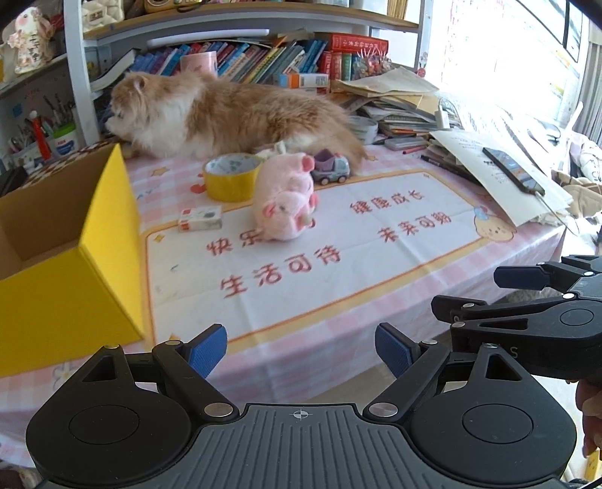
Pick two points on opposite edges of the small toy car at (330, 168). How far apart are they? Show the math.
Physical size ~ 4.6 cm
Endpoints: (330, 152), (330, 182)
Size in the image = 182 - 152 = 30 px
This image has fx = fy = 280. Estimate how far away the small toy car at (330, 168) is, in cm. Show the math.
Depth = focal length * physical size / size in the image = 280 * 4.6 / 30 = 42.9 cm
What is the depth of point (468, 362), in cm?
8.1
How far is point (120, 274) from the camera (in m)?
0.20
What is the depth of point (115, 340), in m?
0.20
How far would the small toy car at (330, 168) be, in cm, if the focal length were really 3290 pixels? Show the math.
Depth = focal length * physical size / size in the image = 3290 * 4.6 / 30 = 504.5 cm
